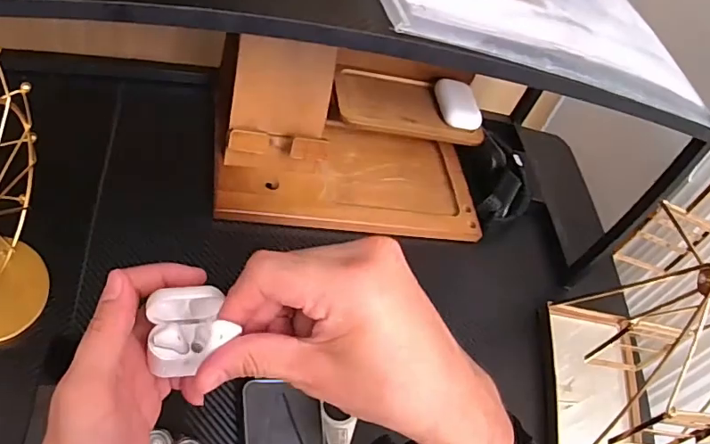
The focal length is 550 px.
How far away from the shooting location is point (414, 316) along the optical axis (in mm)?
238

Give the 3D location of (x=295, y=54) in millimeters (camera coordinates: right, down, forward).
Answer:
(-47, -146, 463)

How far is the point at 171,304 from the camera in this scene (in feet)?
0.90

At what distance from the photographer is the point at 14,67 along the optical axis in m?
0.50

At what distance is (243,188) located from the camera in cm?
48.5

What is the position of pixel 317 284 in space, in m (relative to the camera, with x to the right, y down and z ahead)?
(-0.015, 0.026, 0.228)

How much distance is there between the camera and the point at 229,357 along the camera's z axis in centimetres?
24.8

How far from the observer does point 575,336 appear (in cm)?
53.6

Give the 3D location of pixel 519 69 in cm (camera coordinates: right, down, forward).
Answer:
(10.0, -8.3, 29.9)

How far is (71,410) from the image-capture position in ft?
0.67

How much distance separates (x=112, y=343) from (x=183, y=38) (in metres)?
0.50

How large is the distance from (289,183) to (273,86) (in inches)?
3.57

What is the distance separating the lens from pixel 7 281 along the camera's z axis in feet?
1.16

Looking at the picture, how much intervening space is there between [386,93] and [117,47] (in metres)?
0.32

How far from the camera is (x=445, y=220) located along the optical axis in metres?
0.55
